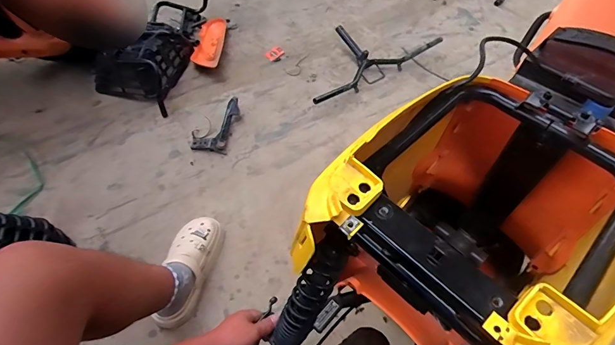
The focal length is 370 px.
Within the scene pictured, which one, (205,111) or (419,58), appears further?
(419,58)

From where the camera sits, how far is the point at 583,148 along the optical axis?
15.88 inches

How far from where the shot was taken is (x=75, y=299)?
0.447 metres

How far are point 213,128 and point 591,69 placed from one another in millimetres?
1004

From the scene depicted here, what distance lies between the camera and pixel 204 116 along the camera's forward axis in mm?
1252

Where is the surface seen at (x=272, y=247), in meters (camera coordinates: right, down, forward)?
(-0.093, 0.198, 0.978)

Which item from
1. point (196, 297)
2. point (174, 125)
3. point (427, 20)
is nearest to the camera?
point (196, 297)

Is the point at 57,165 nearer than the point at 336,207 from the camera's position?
No

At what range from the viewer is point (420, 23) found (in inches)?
63.39

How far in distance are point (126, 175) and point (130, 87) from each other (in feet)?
1.082

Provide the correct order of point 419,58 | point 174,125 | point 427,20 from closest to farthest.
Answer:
1. point 174,125
2. point 419,58
3. point 427,20

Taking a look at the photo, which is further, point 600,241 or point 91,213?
point 91,213

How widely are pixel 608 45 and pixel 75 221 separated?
123.9 cm

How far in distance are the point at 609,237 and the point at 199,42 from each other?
1434mm

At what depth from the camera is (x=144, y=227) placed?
101.7 centimetres

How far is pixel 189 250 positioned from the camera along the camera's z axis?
90.7 cm

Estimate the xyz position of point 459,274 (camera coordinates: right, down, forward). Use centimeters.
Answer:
(12.0, 8.1, 29.4)

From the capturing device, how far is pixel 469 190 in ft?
1.982

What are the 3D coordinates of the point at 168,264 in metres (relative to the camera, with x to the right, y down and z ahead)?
(-0.317, 0.209, 0.850)

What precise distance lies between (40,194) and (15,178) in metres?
0.104

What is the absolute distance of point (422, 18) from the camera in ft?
5.371

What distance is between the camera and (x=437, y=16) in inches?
64.87

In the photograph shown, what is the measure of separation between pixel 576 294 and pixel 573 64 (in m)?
0.384
